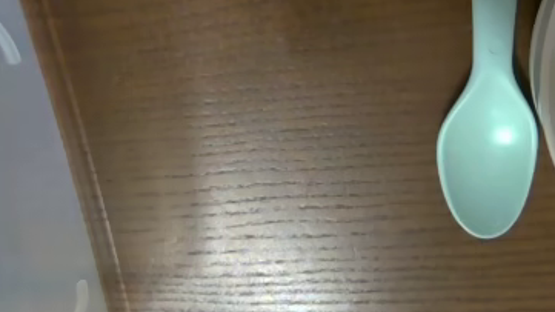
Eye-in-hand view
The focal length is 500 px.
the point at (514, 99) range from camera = 159 millimeters
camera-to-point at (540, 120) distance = 166 millimeters
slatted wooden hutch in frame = Nope
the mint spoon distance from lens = 164 millimeters
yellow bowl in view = Nope
